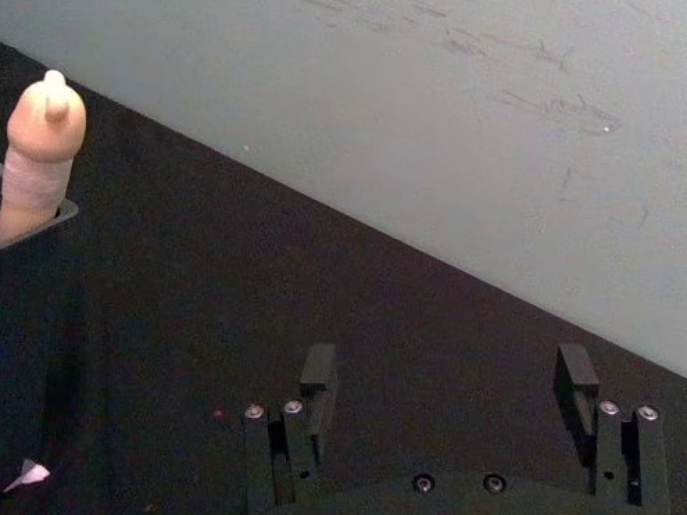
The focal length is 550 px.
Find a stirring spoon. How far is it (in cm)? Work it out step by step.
Pixel: (43, 154)
Opposite edges: (36, 228), (52, 70)
Apparent size = sqrt((52 - 36)**2 + (228 - 70)**2) = 159 px
Physical size ~ 4.5 cm
Depth = focal length * physical size / apparent size = 550 * 4.5 / 159 = 15.6 cm
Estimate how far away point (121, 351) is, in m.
0.29
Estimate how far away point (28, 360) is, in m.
0.18
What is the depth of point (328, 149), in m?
0.45
